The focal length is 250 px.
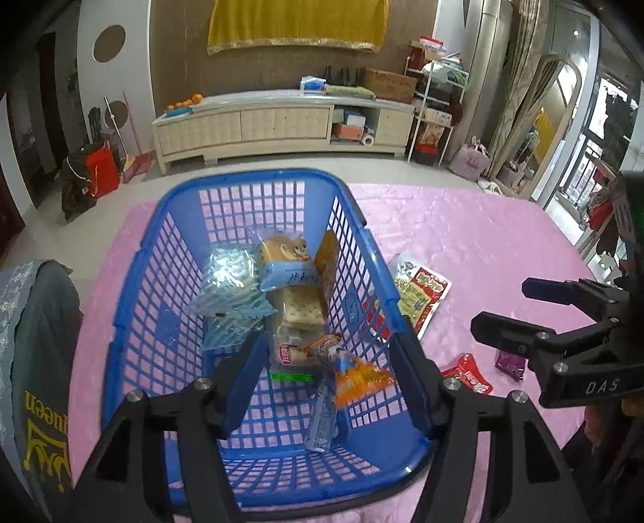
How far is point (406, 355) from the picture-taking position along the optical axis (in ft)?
0.307

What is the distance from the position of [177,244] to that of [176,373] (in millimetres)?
109

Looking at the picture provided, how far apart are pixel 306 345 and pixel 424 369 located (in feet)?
0.411

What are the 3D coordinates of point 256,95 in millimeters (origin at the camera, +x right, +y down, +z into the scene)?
(-389, -972, 1082)

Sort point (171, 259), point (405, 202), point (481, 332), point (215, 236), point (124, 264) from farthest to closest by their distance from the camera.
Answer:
point (405, 202)
point (124, 264)
point (215, 236)
point (171, 259)
point (481, 332)

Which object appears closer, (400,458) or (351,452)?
(400,458)

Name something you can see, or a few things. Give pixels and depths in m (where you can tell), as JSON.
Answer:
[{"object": "long cream cabinet", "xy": [282, 121], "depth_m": 1.151}, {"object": "cover", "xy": [36, 342]}, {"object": "blue basket", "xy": [258, 179], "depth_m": 0.203}, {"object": "orange pack", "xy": [350, 374]}]

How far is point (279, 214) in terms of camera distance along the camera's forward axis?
9.14 inches

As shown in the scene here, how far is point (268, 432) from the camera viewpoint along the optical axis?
166mm

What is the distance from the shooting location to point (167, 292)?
16.1 cm

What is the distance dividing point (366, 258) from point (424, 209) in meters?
0.306

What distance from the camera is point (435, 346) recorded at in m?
0.236

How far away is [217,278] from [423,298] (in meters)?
0.218

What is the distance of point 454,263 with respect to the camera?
32.2cm

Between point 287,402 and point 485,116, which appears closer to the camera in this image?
point 287,402

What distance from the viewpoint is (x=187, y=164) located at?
1.224 meters

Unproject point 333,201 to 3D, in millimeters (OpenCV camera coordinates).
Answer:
(7, -59, 207)

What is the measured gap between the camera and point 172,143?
41.23 inches
